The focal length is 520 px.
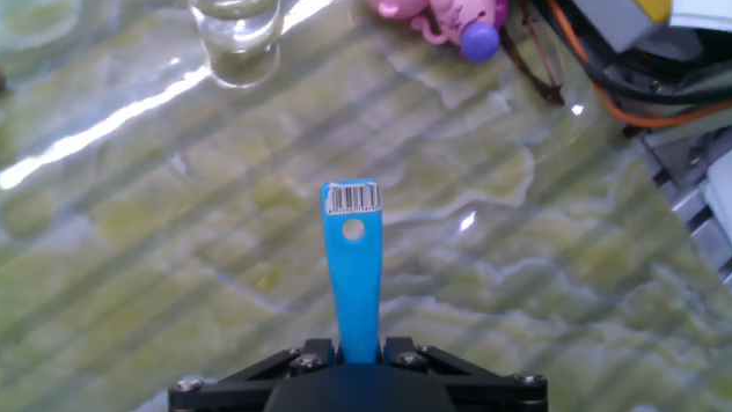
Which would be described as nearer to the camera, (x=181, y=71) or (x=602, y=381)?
(x=181, y=71)

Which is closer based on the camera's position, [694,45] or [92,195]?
[92,195]

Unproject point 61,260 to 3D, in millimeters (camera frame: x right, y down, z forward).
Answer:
(-168, 30, 292)

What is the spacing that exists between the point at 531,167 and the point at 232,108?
0.197 metres

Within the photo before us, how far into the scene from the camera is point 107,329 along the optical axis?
29.2cm

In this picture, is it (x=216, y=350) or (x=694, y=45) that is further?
(x=694, y=45)

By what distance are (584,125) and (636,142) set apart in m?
0.041

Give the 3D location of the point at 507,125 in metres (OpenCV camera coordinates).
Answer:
(0.095, -0.054, 0.350)

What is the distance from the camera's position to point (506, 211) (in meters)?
0.343

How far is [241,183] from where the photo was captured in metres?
0.315

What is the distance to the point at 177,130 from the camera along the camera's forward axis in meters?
0.312

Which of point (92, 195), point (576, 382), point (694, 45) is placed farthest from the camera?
point (694, 45)

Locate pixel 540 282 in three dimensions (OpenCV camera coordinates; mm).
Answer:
(113, 50, 341)

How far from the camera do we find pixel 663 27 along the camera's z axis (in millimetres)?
334

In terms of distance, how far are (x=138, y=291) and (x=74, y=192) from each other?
0.217 feet

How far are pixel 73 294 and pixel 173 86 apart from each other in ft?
0.430

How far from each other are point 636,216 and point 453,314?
147mm

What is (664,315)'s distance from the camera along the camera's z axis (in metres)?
0.354

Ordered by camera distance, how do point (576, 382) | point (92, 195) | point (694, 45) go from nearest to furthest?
point (92, 195) < point (576, 382) < point (694, 45)

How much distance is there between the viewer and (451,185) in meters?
0.338

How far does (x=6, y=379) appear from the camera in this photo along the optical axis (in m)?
0.280

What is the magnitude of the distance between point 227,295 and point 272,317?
2.9 cm

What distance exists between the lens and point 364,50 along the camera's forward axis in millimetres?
338
